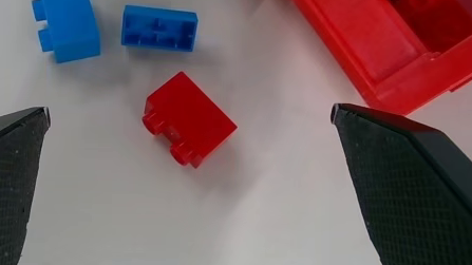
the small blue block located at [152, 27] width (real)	17 millimetres.
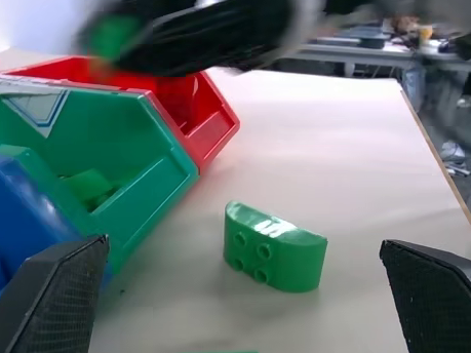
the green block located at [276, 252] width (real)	36 millimetres.
